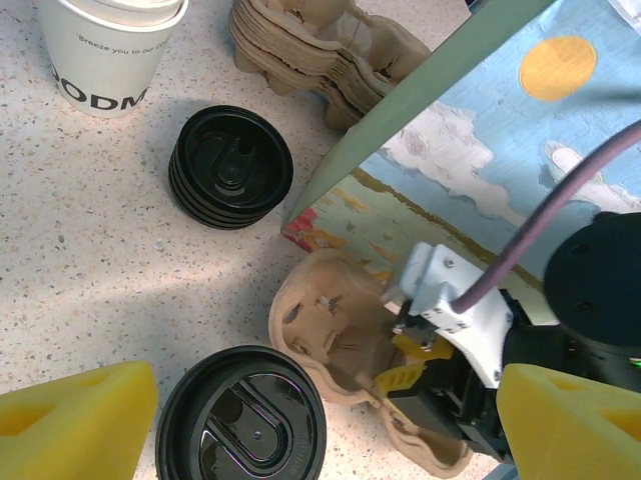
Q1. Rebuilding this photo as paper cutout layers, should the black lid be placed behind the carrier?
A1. no

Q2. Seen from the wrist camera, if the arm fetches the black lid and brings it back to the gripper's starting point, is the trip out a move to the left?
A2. yes

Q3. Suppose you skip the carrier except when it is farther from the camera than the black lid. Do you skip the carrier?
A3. no

